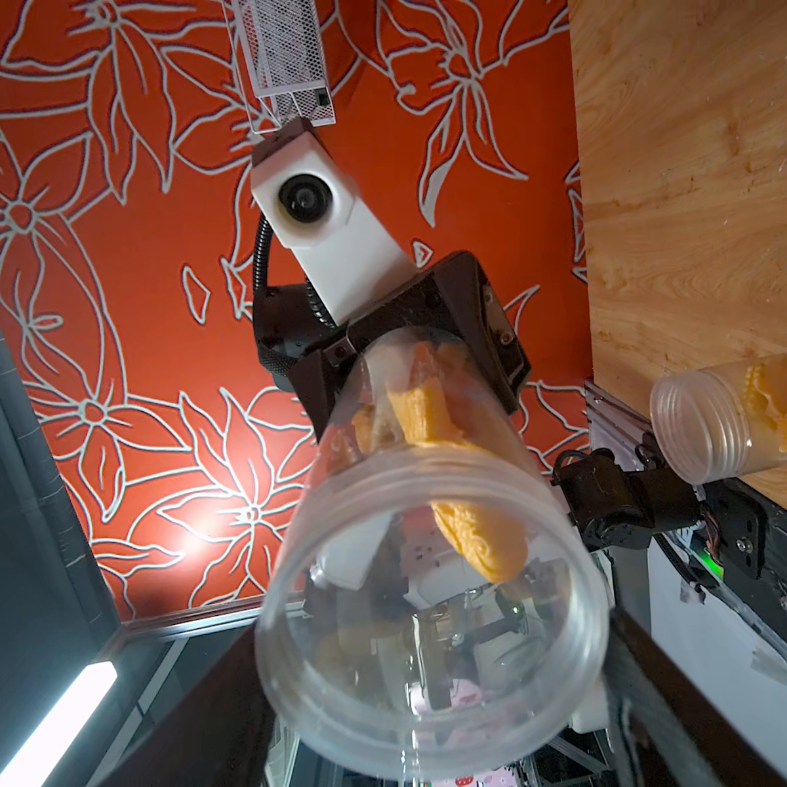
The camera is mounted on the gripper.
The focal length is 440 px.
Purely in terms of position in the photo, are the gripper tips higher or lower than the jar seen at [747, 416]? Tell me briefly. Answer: The gripper tips are lower in the photo.
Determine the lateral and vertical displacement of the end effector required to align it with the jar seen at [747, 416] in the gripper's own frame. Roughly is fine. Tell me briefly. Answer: Go 0.17 metres right and 0.04 metres down.
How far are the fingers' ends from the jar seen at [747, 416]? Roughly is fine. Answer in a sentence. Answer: From the fingertips, the distance to the jar seen at [747, 416] comes to 0.23 metres.
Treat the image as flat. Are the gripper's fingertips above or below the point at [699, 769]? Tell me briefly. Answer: The gripper's fingertips appear above the point at [699, 769] in the image.
